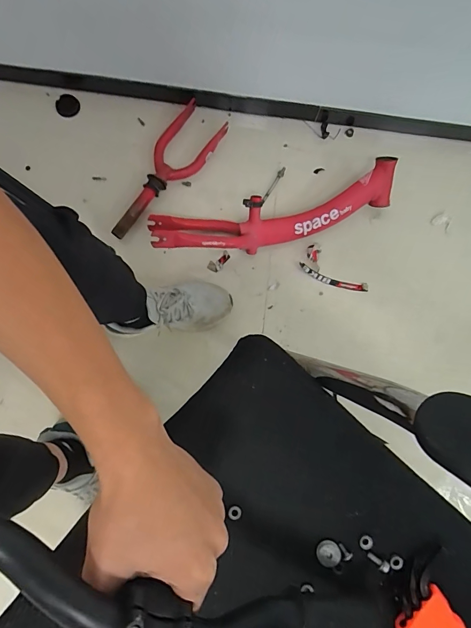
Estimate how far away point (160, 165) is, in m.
0.818
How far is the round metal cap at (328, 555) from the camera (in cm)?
33.6
